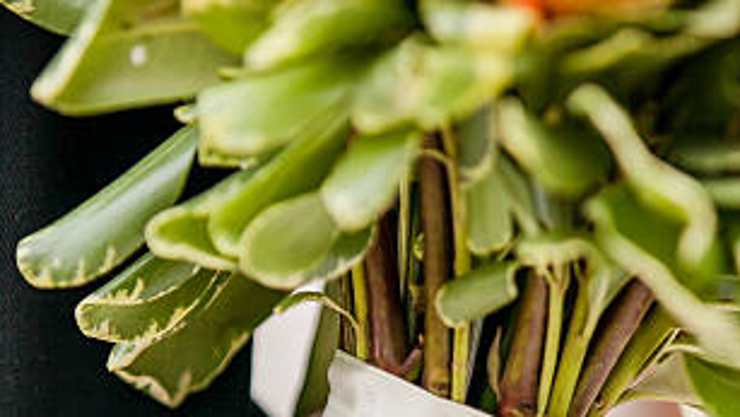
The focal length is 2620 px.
Q: What's the bundle of stems's width (mm)?
A: Roughly 56 mm.
Q: From this vantage point, how far off is the bundle of stems (mm)?
A: 483 mm.
Q: I want to know how far the flower stem at (459, 271) is from the camera. Answer in mm.
A: Depth: 454 mm.
Q: Length of the straight line joining the flower stem at (459, 271) and the bundle of stems at (490, 350) (mm)?
A: That's roughly 33 mm.
